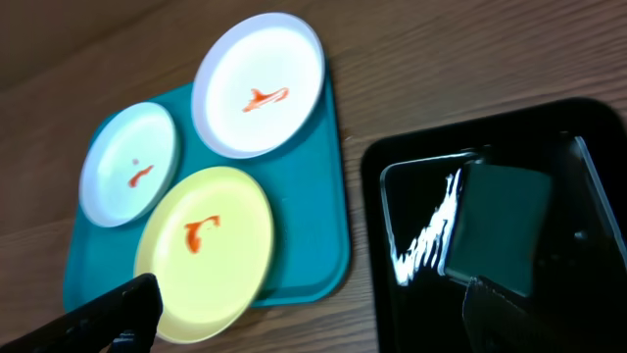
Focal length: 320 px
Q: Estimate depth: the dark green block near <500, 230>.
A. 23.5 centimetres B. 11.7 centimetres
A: A
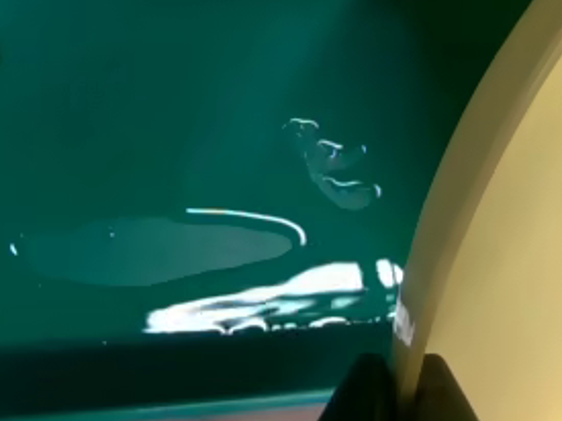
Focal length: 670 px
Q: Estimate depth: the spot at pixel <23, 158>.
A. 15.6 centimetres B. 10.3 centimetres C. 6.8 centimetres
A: A
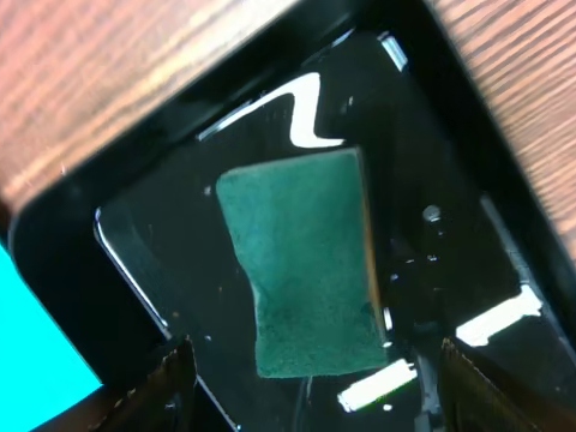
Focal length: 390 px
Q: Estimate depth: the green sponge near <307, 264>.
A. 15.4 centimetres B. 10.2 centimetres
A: A
